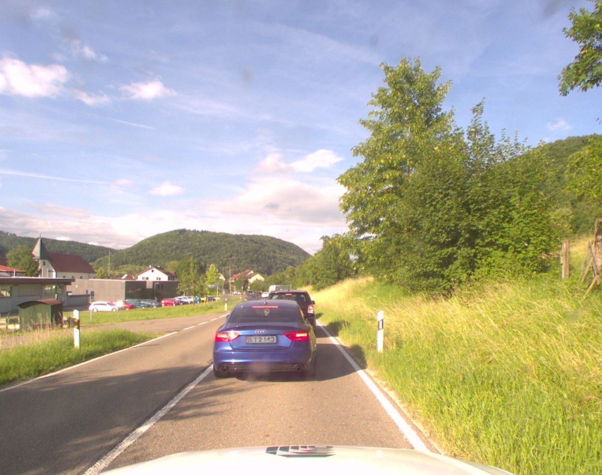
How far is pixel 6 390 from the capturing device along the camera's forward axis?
6228mm

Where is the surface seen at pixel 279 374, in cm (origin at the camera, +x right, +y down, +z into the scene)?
(-36, 221, 651)

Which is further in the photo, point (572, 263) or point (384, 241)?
point (384, 241)

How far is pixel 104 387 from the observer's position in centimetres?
632

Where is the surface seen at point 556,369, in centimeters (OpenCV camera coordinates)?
(346, 178, 549)

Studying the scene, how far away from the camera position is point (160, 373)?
740 centimetres

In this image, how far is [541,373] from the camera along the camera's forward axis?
5463 millimetres

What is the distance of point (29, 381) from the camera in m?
6.83

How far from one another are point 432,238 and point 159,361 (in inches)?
468

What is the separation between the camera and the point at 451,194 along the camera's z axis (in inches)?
637

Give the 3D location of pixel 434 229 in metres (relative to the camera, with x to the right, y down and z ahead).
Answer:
(5.30, -0.24, 16.72)

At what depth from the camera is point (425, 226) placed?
55.1ft

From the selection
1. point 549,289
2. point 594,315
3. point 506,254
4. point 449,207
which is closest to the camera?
point 594,315

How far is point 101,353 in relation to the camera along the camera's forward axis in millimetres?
9979

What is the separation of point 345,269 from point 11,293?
48235mm

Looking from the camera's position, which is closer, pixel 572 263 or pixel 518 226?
pixel 572 263

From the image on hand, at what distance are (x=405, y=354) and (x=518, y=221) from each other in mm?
10243

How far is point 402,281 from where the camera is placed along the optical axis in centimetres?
2105

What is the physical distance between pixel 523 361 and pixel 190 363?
20.3ft

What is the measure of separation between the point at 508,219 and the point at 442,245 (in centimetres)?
257

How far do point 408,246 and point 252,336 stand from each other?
15.7 m

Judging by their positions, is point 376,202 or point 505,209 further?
point 376,202

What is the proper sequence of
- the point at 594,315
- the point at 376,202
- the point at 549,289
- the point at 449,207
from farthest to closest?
the point at 376,202
the point at 449,207
the point at 549,289
the point at 594,315
